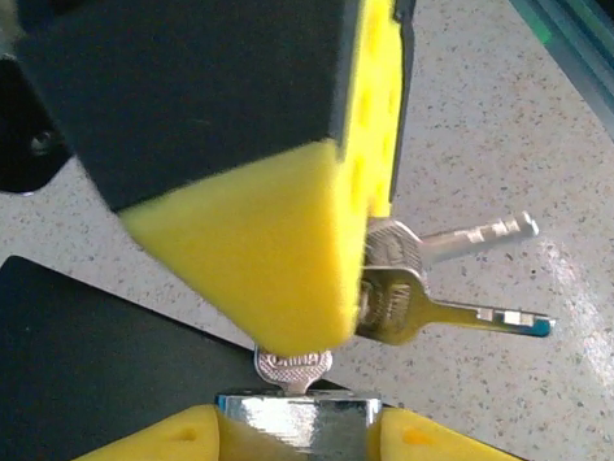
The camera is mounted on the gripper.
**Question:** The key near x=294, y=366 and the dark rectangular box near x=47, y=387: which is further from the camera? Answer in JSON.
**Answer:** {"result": "dark rectangular box"}

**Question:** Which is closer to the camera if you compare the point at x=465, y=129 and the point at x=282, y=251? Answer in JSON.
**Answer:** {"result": "point at x=282, y=251"}

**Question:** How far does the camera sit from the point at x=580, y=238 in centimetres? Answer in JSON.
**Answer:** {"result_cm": 30.4}

